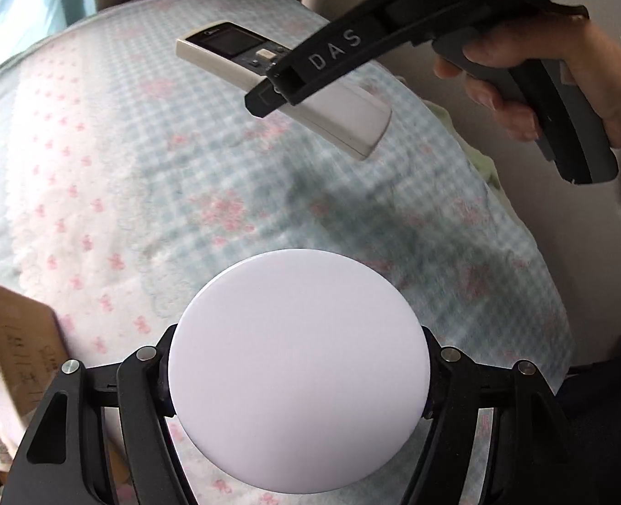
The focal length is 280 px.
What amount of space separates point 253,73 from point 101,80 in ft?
1.02

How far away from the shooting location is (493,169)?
38.1cm

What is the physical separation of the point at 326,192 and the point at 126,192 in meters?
0.20

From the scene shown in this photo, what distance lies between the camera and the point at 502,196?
0.37m

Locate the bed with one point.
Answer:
(209, 175)

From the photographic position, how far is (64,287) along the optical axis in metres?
0.19

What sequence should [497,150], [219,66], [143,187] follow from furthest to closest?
[497,150] → [143,187] → [219,66]

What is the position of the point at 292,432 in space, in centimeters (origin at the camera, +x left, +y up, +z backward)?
(0.4, -4.9, -6.5)

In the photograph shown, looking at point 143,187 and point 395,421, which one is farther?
point 143,187

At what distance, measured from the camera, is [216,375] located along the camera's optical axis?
0.229ft

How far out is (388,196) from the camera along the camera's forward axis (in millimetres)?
299

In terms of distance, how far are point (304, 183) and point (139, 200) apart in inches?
6.58

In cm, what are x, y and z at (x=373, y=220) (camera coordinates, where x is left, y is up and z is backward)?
(-6.5, 3.3, -28.4)

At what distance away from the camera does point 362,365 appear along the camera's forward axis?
7.6 cm

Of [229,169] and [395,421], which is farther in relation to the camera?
[229,169]

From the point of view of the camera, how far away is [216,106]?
29.1 cm

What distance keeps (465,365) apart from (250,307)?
6.9cm

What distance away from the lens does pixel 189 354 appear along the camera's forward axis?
7.1cm
